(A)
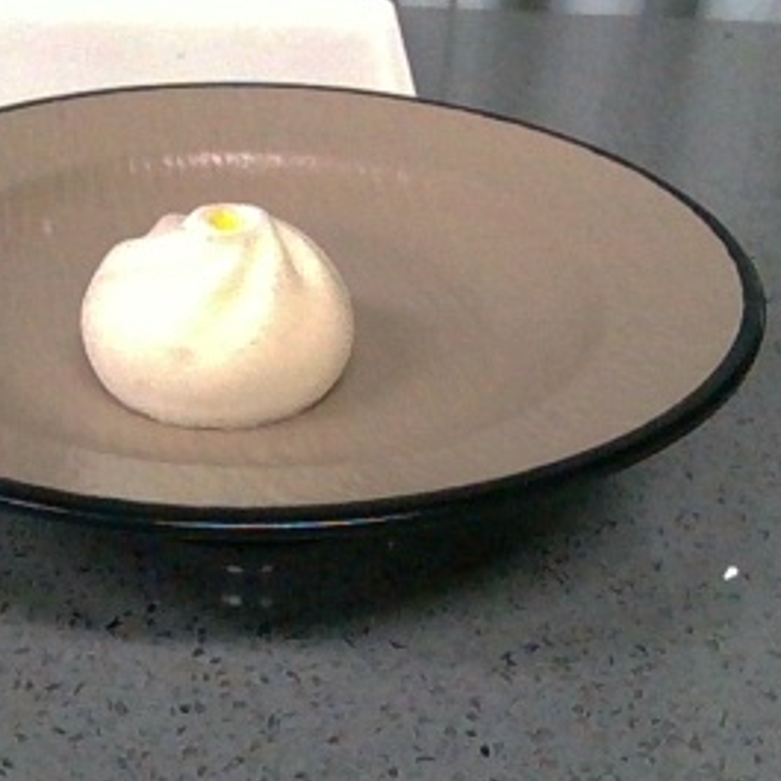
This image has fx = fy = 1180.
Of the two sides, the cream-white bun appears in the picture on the left.
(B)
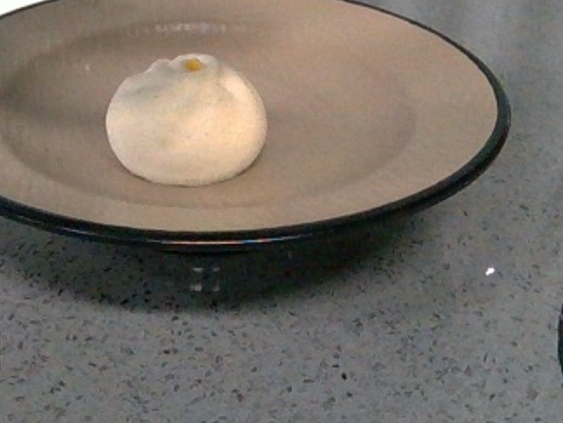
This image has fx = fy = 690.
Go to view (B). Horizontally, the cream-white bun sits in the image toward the left.
